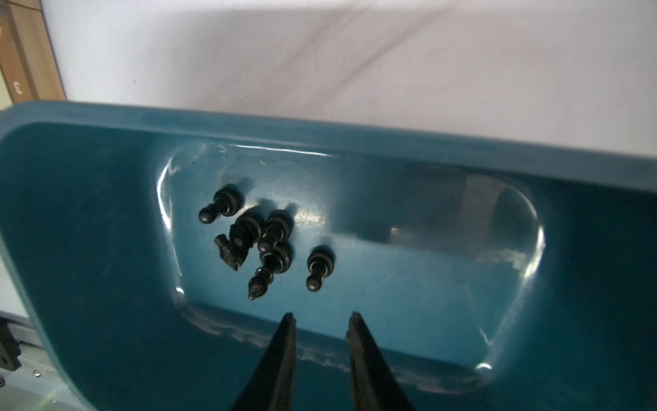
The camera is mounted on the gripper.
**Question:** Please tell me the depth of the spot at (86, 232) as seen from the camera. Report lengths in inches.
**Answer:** Estimated at 4.5 in.

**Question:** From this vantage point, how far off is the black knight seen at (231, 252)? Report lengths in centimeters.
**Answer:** I'd say 11.3 cm.

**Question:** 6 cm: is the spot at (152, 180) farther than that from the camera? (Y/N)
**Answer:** Y

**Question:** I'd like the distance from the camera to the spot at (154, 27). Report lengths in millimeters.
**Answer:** It's about 116 mm away.

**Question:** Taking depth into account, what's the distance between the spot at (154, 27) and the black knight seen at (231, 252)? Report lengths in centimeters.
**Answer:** Just about 11.4 cm.

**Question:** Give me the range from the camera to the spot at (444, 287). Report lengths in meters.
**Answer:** It's roughly 0.128 m from the lens.

